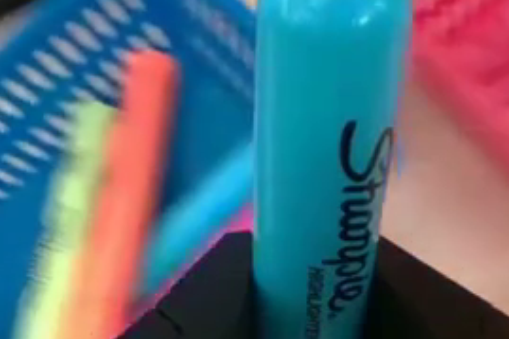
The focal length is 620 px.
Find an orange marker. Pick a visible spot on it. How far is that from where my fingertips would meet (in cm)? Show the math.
Where the fingertips would meet: pixel (306, 262), depth ≈ 11.0 cm
Orange marker: pixel (108, 266), depth ≈ 18.9 cm
Ahead = object depth - fingertip depth = 18.9 - 11.0 = 7.9 cm
Right of the fingertips ≈ -5.4 cm
Down from the fingertips ≈ 1.5 cm
Distance = sqrt(ahead^2 + right^2 + down^2) = sqrt(7.9^2 + (-5.4)^2 + 1.5^2) = 9.7 cm
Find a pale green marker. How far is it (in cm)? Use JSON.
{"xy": [67, 214], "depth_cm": 20.2}
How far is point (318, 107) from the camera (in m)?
0.066
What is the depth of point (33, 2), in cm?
25.5
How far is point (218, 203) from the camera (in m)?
0.204
